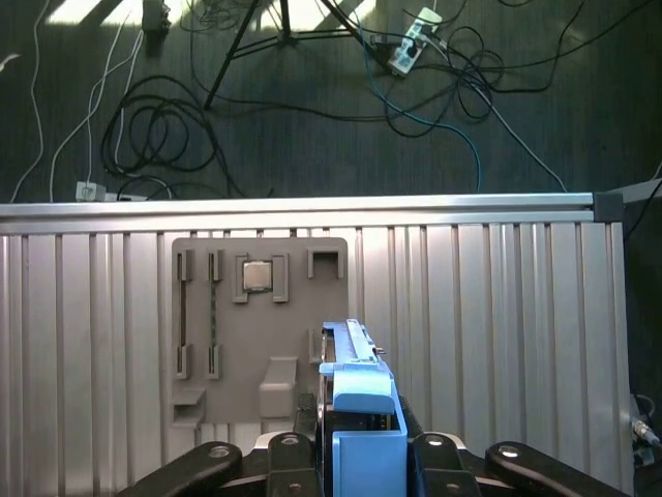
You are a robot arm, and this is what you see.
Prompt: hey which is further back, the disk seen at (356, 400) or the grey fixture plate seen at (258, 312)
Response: grey fixture plate

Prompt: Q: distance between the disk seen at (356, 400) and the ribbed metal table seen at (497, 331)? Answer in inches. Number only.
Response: 17.2

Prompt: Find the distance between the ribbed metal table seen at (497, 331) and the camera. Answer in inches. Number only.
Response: 20.0

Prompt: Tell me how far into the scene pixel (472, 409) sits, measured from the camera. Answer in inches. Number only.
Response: 19.8

